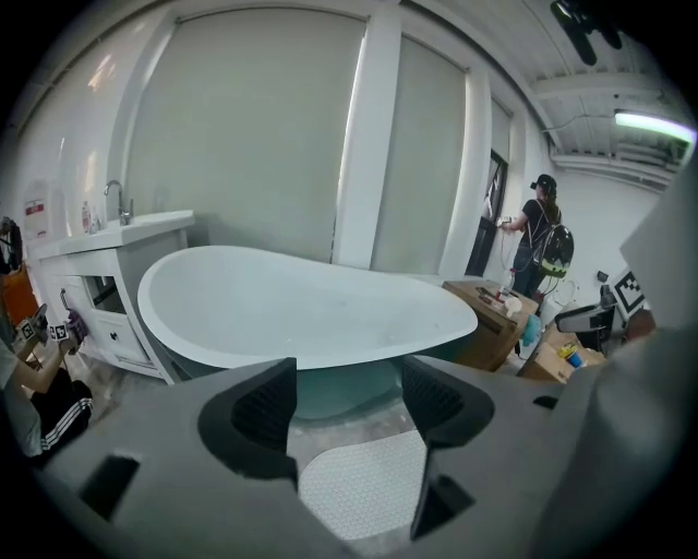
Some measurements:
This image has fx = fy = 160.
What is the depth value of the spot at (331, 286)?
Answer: 88.9 centimeters
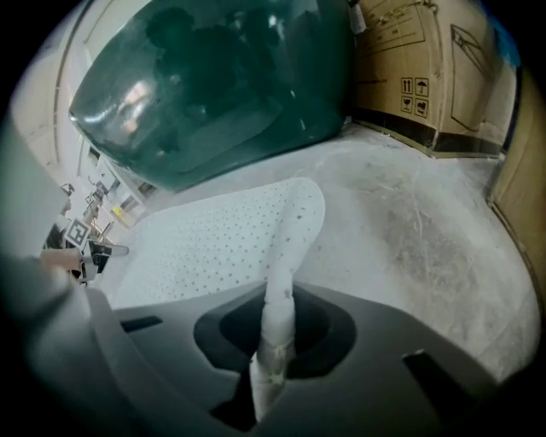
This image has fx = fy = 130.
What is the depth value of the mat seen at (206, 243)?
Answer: 19.3 centimeters
